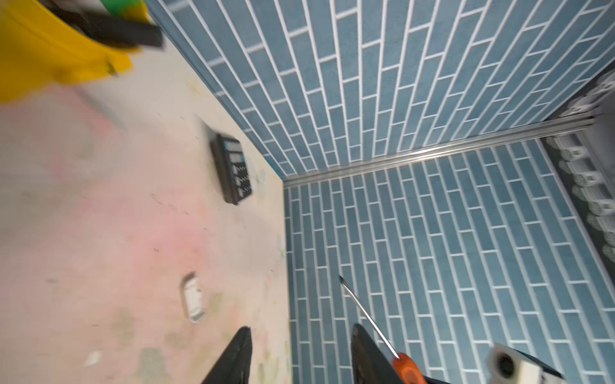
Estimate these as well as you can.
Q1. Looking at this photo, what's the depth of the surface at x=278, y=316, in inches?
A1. 23.6 in

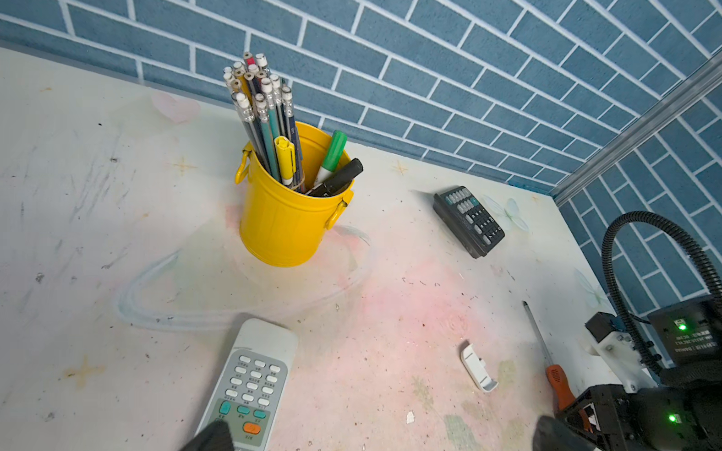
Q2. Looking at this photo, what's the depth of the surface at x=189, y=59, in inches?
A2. 17.8 in

